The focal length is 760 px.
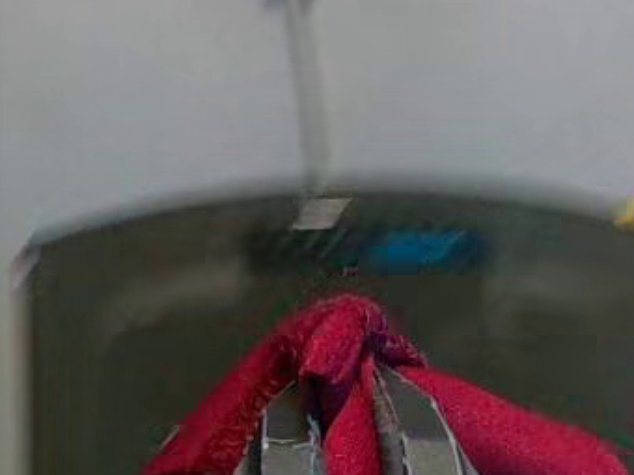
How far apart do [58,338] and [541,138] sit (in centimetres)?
40.7

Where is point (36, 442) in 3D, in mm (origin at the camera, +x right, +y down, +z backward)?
(-171, 124, -435)

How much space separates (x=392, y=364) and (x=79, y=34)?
554 millimetres

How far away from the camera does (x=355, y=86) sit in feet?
2.019

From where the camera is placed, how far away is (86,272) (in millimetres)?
454

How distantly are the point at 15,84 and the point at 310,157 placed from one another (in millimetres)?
244

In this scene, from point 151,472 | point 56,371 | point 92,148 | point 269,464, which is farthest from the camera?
point 92,148

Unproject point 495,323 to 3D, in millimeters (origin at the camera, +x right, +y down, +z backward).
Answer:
(109, 53, -472)

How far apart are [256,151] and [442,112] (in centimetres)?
15.2

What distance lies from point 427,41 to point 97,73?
0.265m

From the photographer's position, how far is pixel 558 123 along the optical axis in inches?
24.81

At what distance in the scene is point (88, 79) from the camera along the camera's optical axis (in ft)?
1.978

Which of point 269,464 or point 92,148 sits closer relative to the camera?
point 269,464

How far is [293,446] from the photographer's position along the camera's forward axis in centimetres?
8.9

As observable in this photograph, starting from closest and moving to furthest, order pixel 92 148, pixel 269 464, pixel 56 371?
pixel 269 464 < pixel 56 371 < pixel 92 148

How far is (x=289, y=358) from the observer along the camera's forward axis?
0.114 m

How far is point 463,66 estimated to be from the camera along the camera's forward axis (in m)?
0.624

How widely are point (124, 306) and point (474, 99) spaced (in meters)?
0.333

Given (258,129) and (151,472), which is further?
(258,129)

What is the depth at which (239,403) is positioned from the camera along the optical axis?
0.107 meters

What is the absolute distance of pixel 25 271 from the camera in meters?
0.451

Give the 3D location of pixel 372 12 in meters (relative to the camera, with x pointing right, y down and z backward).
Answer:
(0.042, -0.178, -0.619)

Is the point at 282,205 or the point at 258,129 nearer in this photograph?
the point at 282,205
